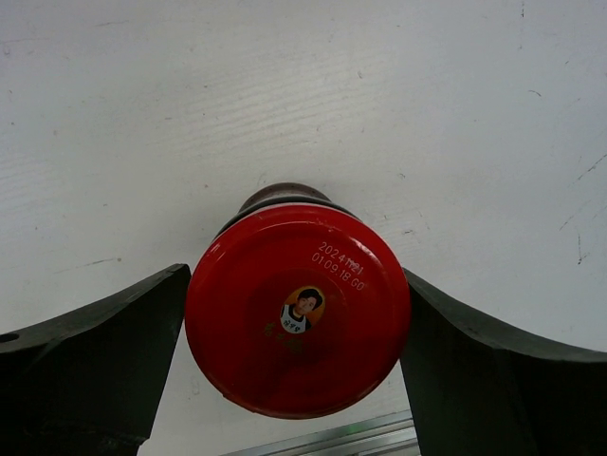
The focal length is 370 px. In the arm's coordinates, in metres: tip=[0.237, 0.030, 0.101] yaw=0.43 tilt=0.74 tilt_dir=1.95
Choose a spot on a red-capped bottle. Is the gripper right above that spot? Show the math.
Red-capped bottle: at (298, 309)
Spot straight below the gripper: (288, 275)
Offset right in the picture ≈ 0.003 m
Offset up in the picture ≈ 0.002 m
Picture right, in the arm's axes = (cos(yaw), sin(yaw)) = (cos(0.43), sin(0.43)) = (0.909, 0.417)
Picture up, in the arm's axes = (-sin(yaw), cos(yaw)) = (-0.417, 0.909)
Move = offset right × picture right + offset up × picture up = 0.003 × (0.909, 0.417) + 0.002 × (-0.417, 0.909) = (0.002, 0.003) m
Goal = tip + move = (0.237, 0.030) + (0.002, 0.003) = (0.239, 0.033) m
Distance to move = √(0.002² + 0.003²) = 0.004 m
Lined up (within 0.02 m)? 0.004 < 0.02, so yes
